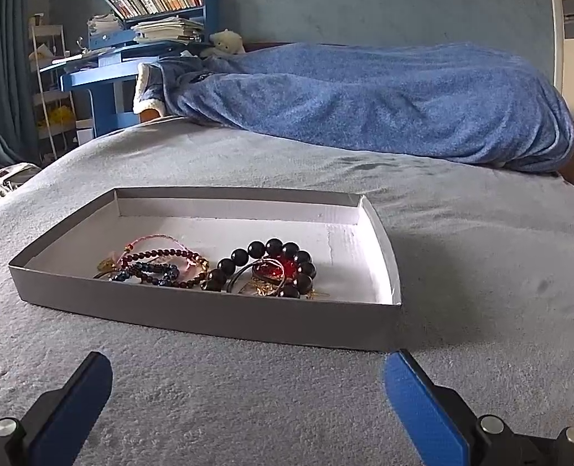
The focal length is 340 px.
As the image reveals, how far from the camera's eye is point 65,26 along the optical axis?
1600 millimetres

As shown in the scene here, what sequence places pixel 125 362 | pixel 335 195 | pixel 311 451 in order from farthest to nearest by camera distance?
pixel 335 195 > pixel 125 362 > pixel 311 451

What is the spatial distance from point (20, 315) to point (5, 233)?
0.661 feet

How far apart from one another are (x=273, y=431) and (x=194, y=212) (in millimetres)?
274

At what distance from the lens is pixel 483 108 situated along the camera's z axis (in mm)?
780

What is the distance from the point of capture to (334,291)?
0.257 m

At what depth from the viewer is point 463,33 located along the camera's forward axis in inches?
53.94

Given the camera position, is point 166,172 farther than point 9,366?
Yes

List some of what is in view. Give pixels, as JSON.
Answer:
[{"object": "dark bead ring", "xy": [273, 267]}]

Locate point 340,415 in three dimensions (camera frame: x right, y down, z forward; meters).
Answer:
(0.030, 0.093, 0.158)

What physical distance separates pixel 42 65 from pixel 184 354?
7.492 feet

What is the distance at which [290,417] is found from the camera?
0.155 m

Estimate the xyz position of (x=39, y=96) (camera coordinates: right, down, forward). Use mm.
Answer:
(-1510, -915, 1597)

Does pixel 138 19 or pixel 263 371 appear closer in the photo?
pixel 263 371

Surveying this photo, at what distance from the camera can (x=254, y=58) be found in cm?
122.0

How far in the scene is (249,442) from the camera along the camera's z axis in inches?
5.51

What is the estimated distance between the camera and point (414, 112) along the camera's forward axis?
34.46 inches

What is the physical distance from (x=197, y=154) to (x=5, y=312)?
1.738ft
